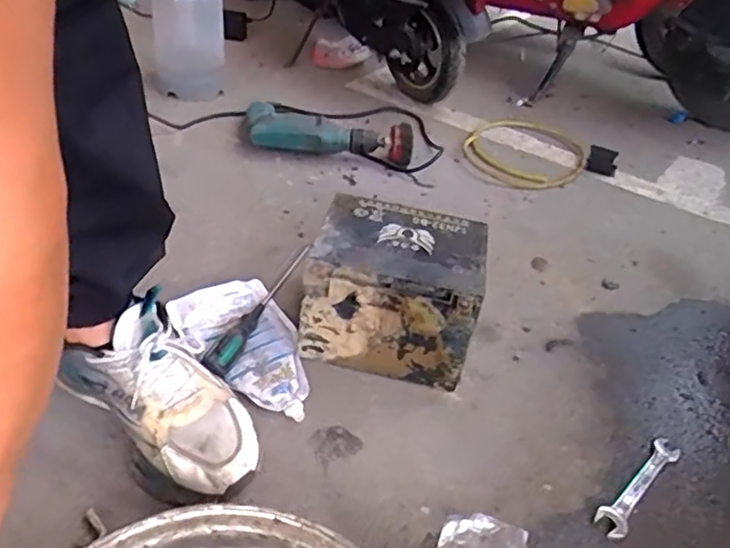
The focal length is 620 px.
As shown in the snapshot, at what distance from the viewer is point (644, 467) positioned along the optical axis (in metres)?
0.566

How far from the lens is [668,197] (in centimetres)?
92.3

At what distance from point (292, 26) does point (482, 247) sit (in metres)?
0.894

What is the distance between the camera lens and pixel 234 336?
25.23 inches

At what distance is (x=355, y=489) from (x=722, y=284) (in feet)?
1.694

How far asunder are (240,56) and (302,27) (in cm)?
17.2

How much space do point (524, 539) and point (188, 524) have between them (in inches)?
10.25

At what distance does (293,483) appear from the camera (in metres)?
0.558

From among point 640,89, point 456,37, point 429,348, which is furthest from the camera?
point 640,89

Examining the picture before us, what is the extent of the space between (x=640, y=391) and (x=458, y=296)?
0.765 ft

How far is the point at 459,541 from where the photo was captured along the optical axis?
0.503 metres

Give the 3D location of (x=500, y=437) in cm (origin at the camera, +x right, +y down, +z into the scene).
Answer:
(13.0, 15.8, 60.0)

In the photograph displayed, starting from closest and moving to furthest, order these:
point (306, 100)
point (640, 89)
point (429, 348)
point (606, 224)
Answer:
point (429, 348), point (606, 224), point (640, 89), point (306, 100)

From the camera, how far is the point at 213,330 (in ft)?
2.235

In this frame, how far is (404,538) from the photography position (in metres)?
0.513

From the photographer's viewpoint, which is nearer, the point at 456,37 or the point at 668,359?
the point at 668,359

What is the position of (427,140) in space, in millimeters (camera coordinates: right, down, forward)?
(109, -232, 1087)

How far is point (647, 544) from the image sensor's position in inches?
20.08

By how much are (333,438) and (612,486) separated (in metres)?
0.252

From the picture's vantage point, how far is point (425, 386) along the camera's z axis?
0.639 meters

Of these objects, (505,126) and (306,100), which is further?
(306,100)

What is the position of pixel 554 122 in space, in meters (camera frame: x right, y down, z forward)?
(0.354, -0.282, 1.164)

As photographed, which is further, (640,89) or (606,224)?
(640,89)
